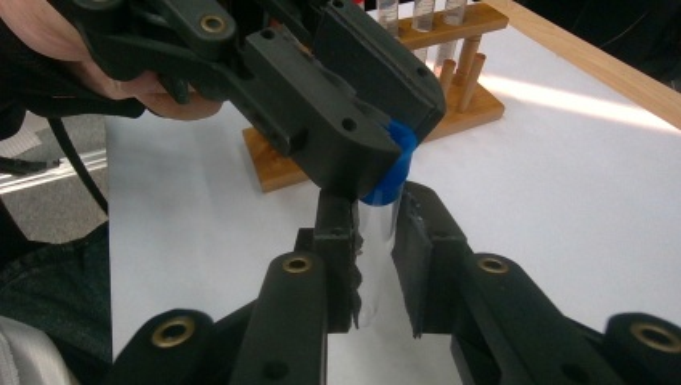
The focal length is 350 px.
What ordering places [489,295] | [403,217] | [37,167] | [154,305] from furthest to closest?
[37,167] > [154,305] > [403,217] > [489,295]

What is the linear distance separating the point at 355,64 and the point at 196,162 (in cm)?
25.0

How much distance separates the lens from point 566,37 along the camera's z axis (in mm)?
484

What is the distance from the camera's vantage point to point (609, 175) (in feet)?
0.97

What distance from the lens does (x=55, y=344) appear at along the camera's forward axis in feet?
0.81

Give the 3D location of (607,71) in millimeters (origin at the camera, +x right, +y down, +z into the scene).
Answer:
(333, -150, 430)

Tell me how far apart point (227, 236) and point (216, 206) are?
32 mm

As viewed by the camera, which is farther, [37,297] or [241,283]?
[37,297]

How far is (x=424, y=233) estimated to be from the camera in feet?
0.25

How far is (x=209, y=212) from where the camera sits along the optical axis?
0.897 feet

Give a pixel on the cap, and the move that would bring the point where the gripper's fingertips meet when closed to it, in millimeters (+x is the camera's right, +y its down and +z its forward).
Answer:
(397, 169), offset (5, -12, -27)

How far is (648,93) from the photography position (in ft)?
1.31

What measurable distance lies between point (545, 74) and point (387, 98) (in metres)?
0.39

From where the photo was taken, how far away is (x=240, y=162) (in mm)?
307

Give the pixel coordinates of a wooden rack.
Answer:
[450,105]

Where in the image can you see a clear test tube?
(378,259)

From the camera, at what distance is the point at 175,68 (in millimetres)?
86

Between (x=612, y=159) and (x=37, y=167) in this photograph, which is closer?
(x=612, y=159)

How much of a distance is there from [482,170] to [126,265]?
0.942ft

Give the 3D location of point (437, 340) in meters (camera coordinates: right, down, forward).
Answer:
(0.059, 0.091, 0.211)
